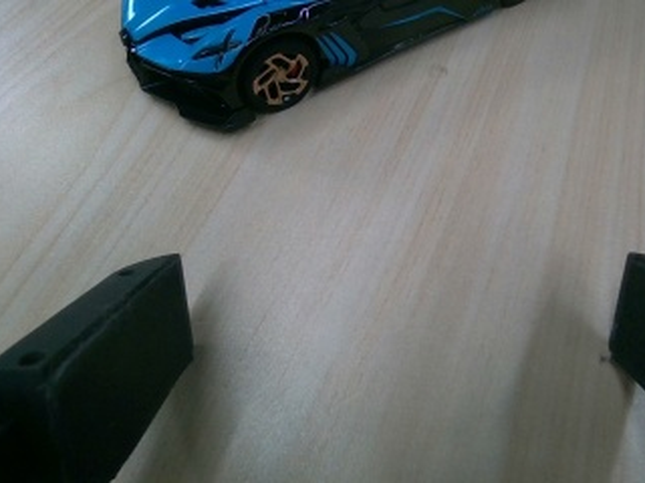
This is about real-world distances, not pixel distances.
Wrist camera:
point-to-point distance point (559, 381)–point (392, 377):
4 centimetres
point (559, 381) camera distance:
9 centimetres
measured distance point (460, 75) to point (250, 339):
10 centimetres
